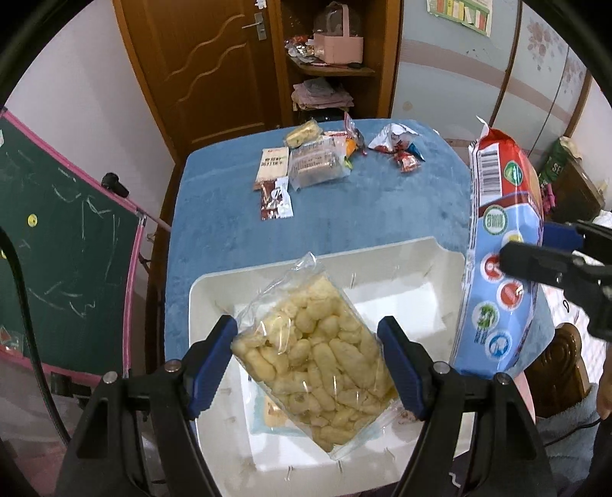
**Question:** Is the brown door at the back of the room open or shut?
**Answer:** The brown door looks shut.

**Question:** Between pixel <439, 306> and the small packet at pixel <272, 413>, what's closest to the camera?
**Answer:** the small packet at pixel <272, 413>

**Question:** Checking: how far is the wooden door at pixel <214, 65> from my camera right now?
**Answer:** 96.7 centimeters

**Question:** At what distance from the camera does the blue table at pixel <344, 222> appear?
**Answer:** 37.3 centimeters

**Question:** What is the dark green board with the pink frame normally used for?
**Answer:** Writing and drawing with chalk.

**Question:** Estimate the distance between the camera and the white bin at pixel <402, 260>.
**Answer:** 27.9 centimeters

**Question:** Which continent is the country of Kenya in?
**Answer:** Kenya is in Africa.

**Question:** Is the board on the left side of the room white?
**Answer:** No, it's dark green.

